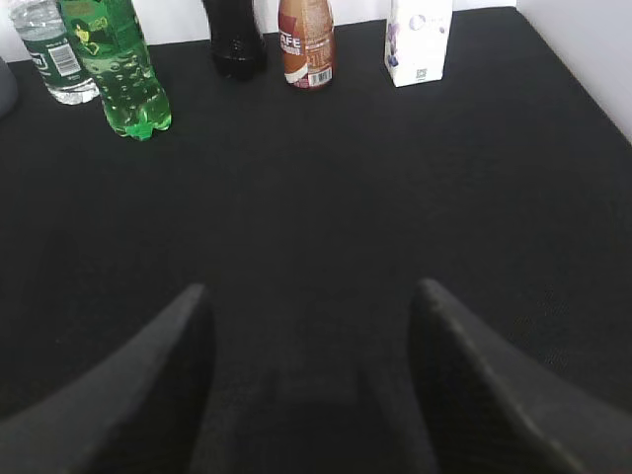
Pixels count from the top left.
Input: From this vantage point, how far off is the small carton in cm? Reply in plain English.
Output: The scene depth at the small carton is 46.0 cm.
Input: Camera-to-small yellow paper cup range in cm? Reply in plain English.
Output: I can't spot any small yellow paper cup.
